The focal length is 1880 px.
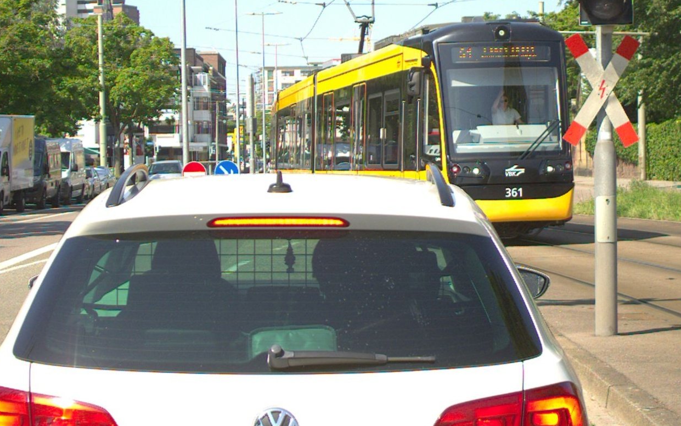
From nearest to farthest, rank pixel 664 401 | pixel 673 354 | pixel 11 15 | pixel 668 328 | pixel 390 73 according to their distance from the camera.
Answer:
pixel 664 401, pixel 673 354, pixel 668 328, pixel 390 73, pixel 11 15

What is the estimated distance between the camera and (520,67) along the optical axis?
2989 cm

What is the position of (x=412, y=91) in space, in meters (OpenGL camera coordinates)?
(1.15, 1.92, -30.03)

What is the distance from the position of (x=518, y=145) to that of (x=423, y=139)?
2.08m

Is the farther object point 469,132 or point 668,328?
point 469,132

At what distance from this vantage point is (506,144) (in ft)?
94.9

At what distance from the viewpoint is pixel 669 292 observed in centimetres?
1819

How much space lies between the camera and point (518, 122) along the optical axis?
101 ft

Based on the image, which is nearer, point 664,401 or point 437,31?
point 664,401

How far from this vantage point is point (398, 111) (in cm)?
3292

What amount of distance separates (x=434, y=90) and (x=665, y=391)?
751 inches

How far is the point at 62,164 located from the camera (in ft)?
219

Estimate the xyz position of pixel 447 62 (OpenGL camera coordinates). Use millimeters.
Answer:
(1710, 2390, -30003)

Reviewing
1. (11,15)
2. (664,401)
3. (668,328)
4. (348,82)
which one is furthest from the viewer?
(11,15)

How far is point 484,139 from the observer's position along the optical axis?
29708 mm

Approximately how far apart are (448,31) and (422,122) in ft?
5.18

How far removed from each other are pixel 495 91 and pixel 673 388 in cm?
2024

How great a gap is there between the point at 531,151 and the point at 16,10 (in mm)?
39055

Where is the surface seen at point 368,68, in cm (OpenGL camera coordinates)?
(53, 272, -3552)

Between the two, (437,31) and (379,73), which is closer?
(437,31)

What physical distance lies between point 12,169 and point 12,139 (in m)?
1.36

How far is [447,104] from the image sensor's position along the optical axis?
2979cm

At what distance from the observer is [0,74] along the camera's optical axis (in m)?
64.6
